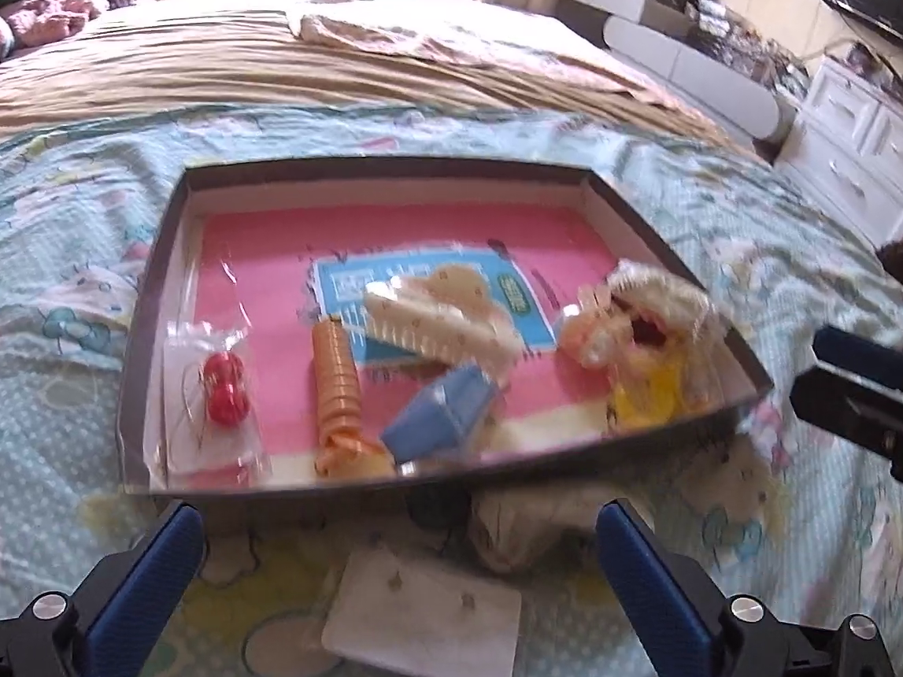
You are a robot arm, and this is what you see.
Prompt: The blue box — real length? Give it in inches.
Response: 1.9 inches.

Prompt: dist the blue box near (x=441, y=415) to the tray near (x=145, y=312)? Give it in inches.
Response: 5.3 inches.

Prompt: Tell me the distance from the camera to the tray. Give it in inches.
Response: 7.5 inches.

